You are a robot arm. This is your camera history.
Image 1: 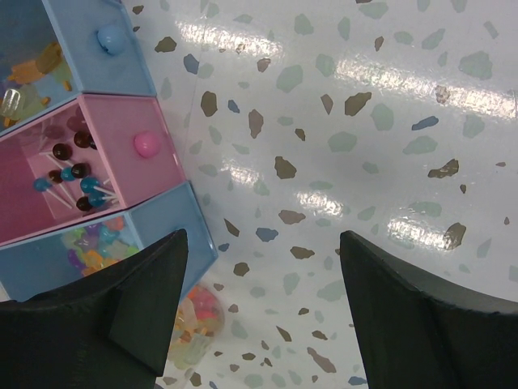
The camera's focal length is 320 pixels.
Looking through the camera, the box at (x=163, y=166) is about 248 mm away.
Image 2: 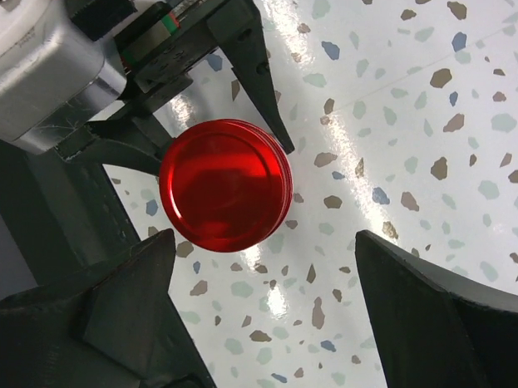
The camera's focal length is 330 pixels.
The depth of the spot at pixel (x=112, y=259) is 107 mm.
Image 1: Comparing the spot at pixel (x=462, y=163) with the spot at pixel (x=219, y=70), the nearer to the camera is the spot at pixel (x=462, y=163).
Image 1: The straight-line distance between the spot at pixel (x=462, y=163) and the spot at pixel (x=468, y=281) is 85 mm.
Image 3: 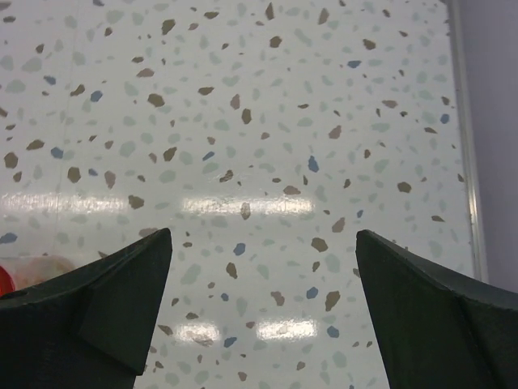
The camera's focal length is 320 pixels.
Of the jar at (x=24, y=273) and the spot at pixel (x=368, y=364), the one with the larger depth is the spot at pixel (x=368, y=364).
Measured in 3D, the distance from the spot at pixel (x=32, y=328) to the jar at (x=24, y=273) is 262 mm.
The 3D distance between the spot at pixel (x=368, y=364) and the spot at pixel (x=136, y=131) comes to 391 mm.
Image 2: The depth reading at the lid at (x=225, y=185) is 152 mm.
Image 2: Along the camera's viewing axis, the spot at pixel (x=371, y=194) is 291 mm out.
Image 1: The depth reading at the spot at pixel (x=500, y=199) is 205 mm.
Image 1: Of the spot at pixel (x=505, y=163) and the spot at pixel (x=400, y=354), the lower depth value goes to the spot at pixel (x=400, y=354).
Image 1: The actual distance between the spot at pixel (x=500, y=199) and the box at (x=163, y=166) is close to 238 mm.
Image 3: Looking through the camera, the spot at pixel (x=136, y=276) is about 110 mm away.
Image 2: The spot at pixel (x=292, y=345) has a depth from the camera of 310 mm.
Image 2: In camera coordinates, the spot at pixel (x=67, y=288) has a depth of 82 mm.
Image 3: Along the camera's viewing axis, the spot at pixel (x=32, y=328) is 61 mm out.
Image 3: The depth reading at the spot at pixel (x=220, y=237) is 375 mm.
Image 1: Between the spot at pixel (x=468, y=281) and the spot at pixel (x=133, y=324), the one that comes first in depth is the spot at pixel (x=133, y=324).
